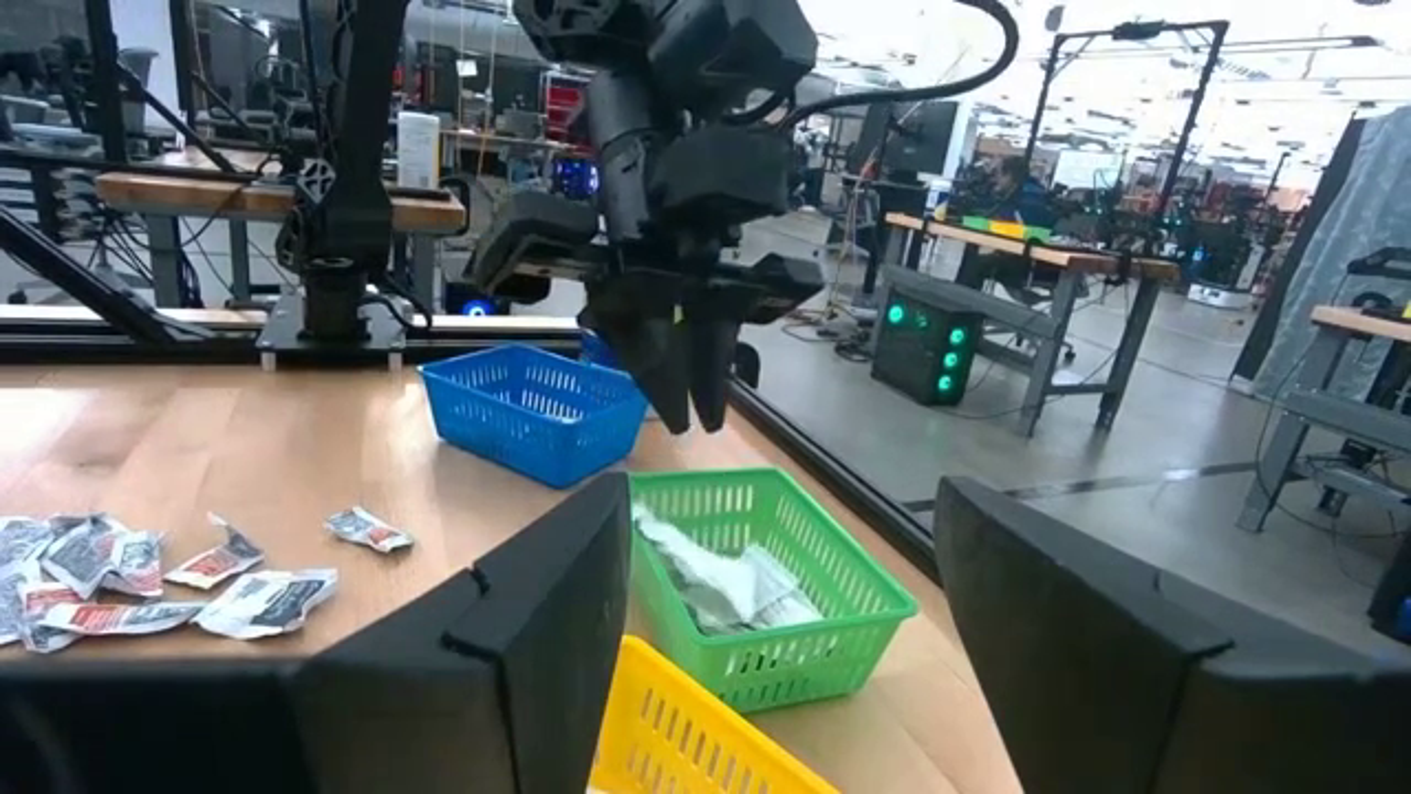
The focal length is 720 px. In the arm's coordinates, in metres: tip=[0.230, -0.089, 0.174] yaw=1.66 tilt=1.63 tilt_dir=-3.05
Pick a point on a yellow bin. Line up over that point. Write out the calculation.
Yellow bin: at (677, 746)
Where the gripper would land: below the image
Gap right in the image ≈ 0.002 m
Gap up in the image ≈ 0.117 m
Image right, in the arm's axes = (cos(yaw), sin(yaw)) = (cos(1.66), sin(1.66)) = (-0.089, 0.996)
Image up, in the arm's axes = (-sin(yaw), cos(yaw)) = (-0.996, -0.089)
Move = gap right * image right + gap up * image up = 0.002 * (-0.089, 0.996) + 0.117 * (-0.996, -0.089) = (-0.117, -0.008) m
Target = tip + move = (0.230, -0.089) + (-0.117, -0.008) = (0.113, -0.097) m
Length of the move = sqrt((-0.117)^2 + (-0.008)^2) = 0.117 m
Lined up before moving (within 0.02 m)? 0.117 >= 0.02, so no
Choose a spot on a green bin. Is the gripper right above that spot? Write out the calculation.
Green bin: at (772, 669)
Where the gripper would land: below the image
Gap right in the image ≈ 0.046 m
Gap up in the image ≈ 0.187 m
Image right, in the arm's axes = (cos(yaw), sin(yaw)) = (cos(1.66), sin(1.66)) = (-0.089, 0.996)
Image up, in the arm's axes = (-sin(yaw), cos(yaw)) = (-0.996, -0.089)
Move = gap right * image right + gap up * image up = 0.046 * (-0.089, 0.996) + 0.187 * (-0.996, -0.089) = (-0.190, 0.029) m
Target = tip + move = (0.230, -0.089) + (-0.190, 0.029) = (0.040, -0.060) m
Length of the move = sqrt((-0.190)^2 + 0.029^2) = 0.192 m
Lined up (within 0.02 m)? 0.192 >= 0.02, so no
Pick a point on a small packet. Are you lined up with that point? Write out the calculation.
Small packet: at (356, 526)
Where the gripper would land: below the image
Gap right in the image ≈ -0.203 m
Gap up in the image ≈ 0.303 m
Image right, in the arm's axes = (cos(yaw), sin(yaw)) = (cos(1.66), sin(1.66)) = (-0.089, 0.996)
Image up, in the arm's axes = (-sin(yaw), cos(yaw)) = (-0.996, -0.089)
Move = gap right * image right + gap up * image up = -0.203 * (-0.089, 0.996) + 0.303 * (-0.996, -0.089) = (-0.284, -0.229) m
Target = tip + move = (0.230, -0.089) + (-0.284, -0.229) = (-0.054, -0.318) m
Length of the move = sqrt((-0.284)^2 + (-0.229)^2) = 0.365 m
Lined up (within 0.02 m)? 0.365 >= 0.02, so no
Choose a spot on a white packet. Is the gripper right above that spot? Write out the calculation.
White packet: at (261, 607)
Where the gripper would land: below the image
Gap right in the image ≈ -0.209 m
Gap up in the image ≈ 0.213 m
Image right, in the arm's axes = (cos(yaw), sin(yaw)) = (cos(1.66), sin(1.66)) = (-0.089, 0.996)
Image up, in the arm's axes = (-sin(yaw), cos(yaw)) = (-0.996, -0.089)
Move = gap right * image right + gap up * image up = -0.209 * (-0.089, 0.996) + 0.213 * (-0.996, -0.089) = (-0.194, -0.227) m
Target = tip + move = (0.230, -0.089) + (-0.194, -0.227) = (0.036, -0.316) m
Length of the move = sqrt((-0.194)^2 + (-0.227)^2) = 0.299 m
Lined up (within 0.02 m)? 0.299 >= 0.02, so no
